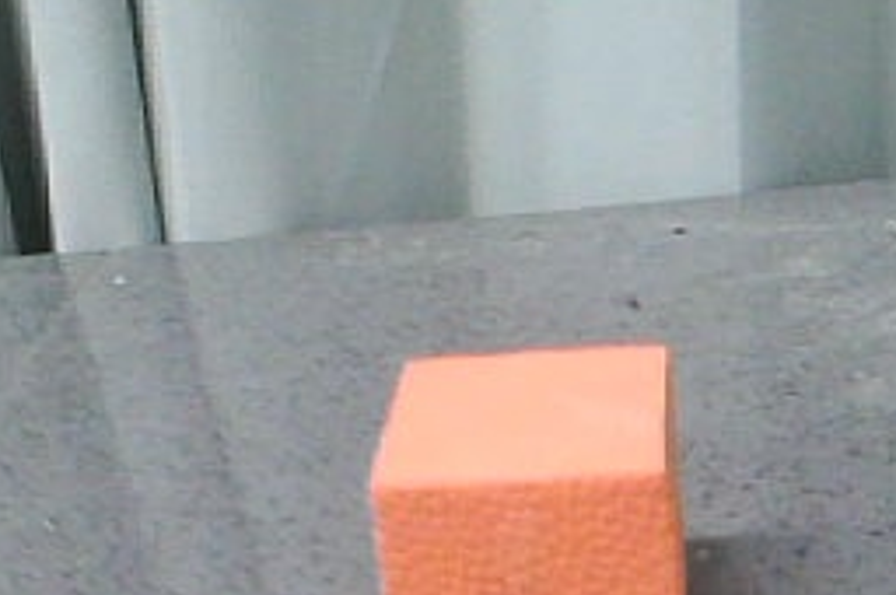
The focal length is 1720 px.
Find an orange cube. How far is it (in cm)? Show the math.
Position in the image: (519, 481)
Edge pixels: (378, 554), (679, 538)
Size in pixels = sqrt((679 - 378)^2 + (554 - 538)^2) = 301 px
Actual size: about 5.8 cm
Distance = focal length * actual size / size in pixels = 1720 * 5.8 / 301 = 33.1 cm
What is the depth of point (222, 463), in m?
0.49
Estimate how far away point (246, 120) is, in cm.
66.9
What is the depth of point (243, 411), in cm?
52.6
